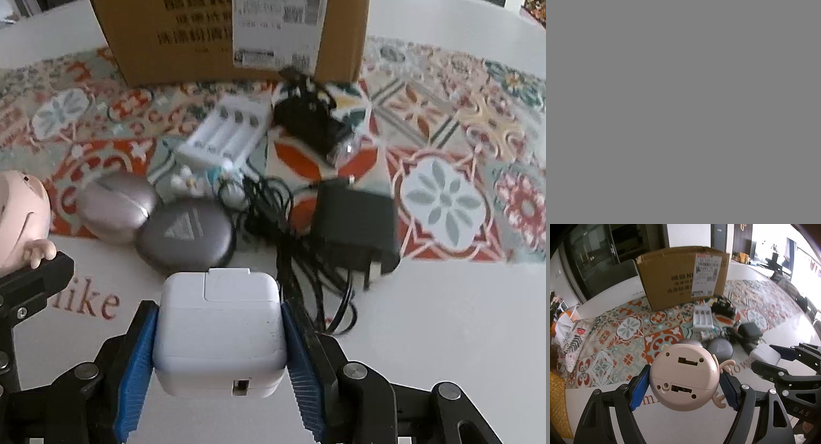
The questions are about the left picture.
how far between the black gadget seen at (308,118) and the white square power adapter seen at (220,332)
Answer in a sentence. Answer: The black gadget seen at (308,118) and the white square power adapter seen at (220,332) are 7.2in apart.
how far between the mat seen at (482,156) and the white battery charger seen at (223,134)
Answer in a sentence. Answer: The mat seen at (482,156) and the white battery charger seen at (223,134) are 9.0in apart.
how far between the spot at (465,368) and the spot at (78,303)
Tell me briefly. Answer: The spot at (465,368) and the spot at (78,303) are 10.0in apart.
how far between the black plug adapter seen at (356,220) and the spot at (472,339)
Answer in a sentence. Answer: The black plug adapter seen at (356,220) and the spot at (472,339) are 4.4in apart.
